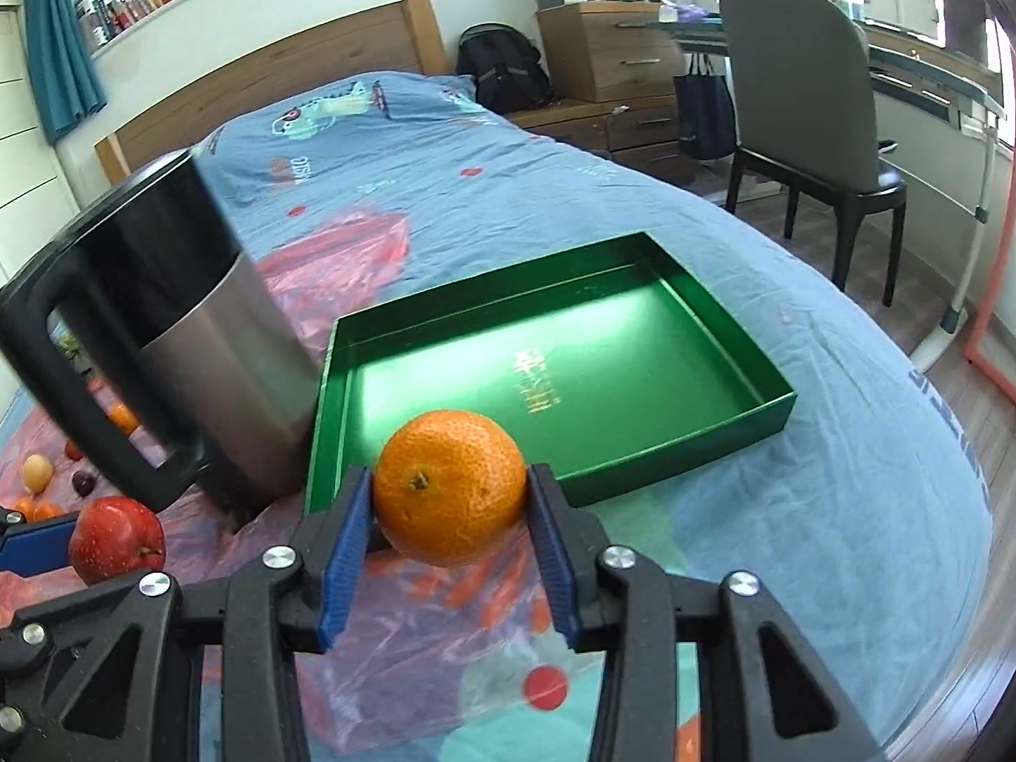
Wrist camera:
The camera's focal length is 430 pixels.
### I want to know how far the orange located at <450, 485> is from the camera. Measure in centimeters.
10.4 centimeters.

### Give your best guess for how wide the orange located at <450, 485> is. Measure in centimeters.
4.1 centimeters.

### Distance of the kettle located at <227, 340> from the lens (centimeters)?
23.0 centimeters.

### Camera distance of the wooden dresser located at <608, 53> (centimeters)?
124.6 centimeters.

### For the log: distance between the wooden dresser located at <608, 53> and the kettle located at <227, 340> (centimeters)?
170.8 centimeters.

